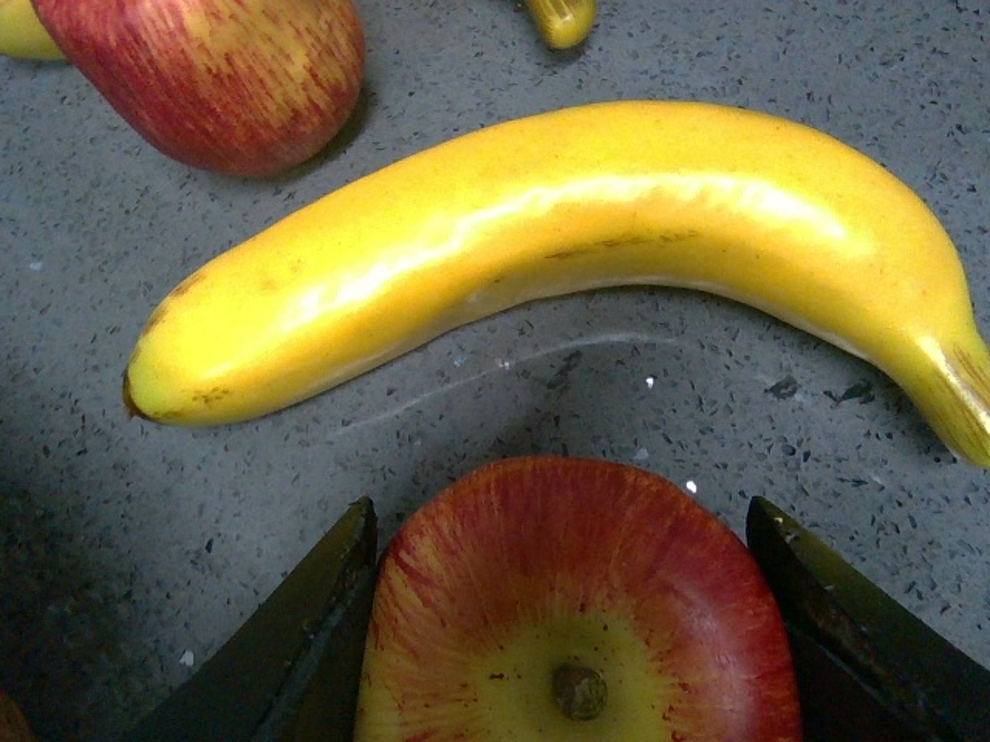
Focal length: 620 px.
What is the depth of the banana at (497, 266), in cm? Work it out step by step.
Physical size ≈ 15.7 cm
Opposite edges: (225, 252), (967, 291)
Apparent size = √((967 - 225)² + (291 - 252)²) = 743 px
Depth = focal length × physical size / apparent size = 620 × 15.7 / 743 = 13.1 cm
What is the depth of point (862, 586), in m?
0.07
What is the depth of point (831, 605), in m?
0.07
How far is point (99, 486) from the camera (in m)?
0.16
